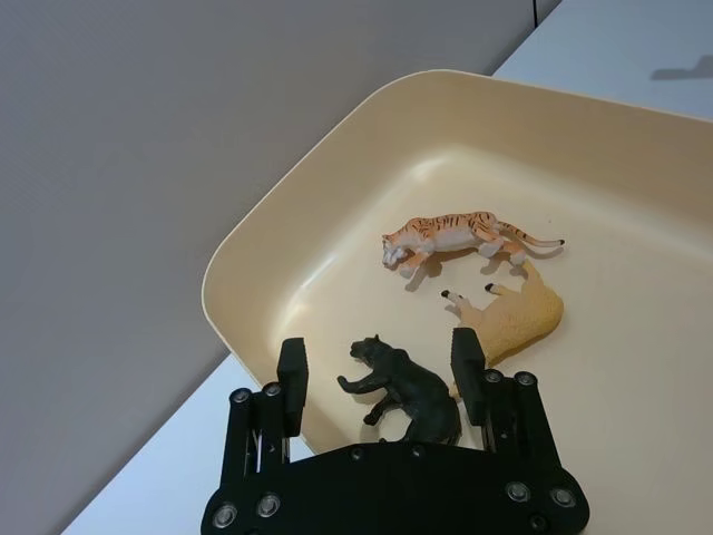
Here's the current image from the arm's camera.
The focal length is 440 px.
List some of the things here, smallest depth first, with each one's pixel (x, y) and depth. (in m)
1. black panther figurine: [420, 392], 0.237 m
2. beige plastic tray: [625, 376], 0.238 m
3. tan animal figurine: [514, 320], 0.250 m
4. orange tiger figurine: [421, 236], 0.293 m

